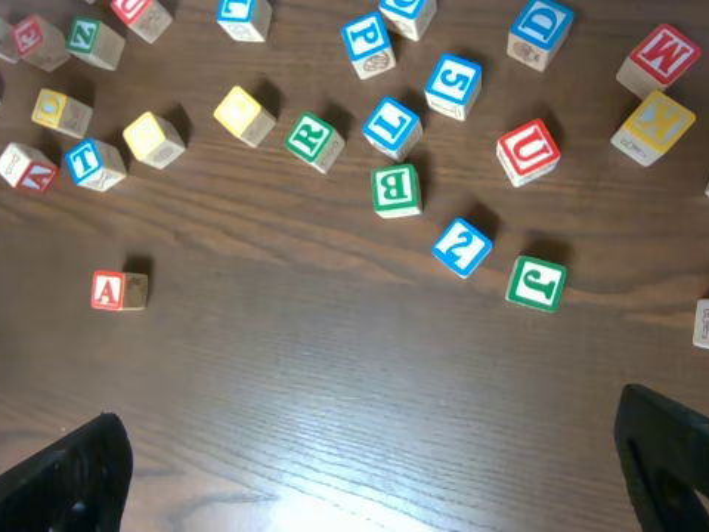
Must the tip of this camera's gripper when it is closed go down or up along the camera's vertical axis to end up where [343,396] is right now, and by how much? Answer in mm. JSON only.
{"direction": "down", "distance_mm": 63}

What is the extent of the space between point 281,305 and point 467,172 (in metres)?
0.17

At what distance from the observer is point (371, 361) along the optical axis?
0.36 metres

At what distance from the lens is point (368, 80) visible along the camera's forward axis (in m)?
0.37

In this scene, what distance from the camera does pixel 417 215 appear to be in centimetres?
35.4

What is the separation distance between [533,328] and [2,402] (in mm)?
469

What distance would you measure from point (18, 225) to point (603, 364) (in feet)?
1.67

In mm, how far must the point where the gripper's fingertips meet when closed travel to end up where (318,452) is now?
288

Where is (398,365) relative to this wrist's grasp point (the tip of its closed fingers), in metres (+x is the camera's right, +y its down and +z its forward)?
(0.032, 0.038, 0.256)

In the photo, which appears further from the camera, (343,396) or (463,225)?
(343,396)

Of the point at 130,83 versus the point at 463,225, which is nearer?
the point at 463,225

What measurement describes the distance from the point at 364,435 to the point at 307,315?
98 millimetres

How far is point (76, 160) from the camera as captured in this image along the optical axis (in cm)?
39.7

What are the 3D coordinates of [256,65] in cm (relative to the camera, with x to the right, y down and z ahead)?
(-8.1, -16.6, 39.5)

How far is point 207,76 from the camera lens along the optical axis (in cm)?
40.6

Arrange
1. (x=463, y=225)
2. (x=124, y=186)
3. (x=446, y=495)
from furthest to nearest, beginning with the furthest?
(x=124, y=186) → (x=446, y=495) → (x=463, y=225)

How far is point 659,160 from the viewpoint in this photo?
1.037ft

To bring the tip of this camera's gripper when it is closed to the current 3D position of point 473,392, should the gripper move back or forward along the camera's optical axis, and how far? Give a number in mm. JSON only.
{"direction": "forward", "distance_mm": 242}

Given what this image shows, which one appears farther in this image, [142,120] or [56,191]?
[56,191]

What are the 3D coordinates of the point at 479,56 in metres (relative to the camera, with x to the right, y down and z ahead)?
(0.092, -0.154, 0.350)

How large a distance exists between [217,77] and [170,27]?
70mm

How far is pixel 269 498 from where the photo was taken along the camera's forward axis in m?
0.37

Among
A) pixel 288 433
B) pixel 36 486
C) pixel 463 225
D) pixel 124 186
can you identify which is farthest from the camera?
pixel 124 186

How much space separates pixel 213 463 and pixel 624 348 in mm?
316

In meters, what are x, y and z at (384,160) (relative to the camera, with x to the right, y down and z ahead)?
(0.023, -0.080, 0.362)

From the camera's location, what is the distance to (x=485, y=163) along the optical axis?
0.34m

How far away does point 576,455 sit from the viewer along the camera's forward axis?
318 millimetres
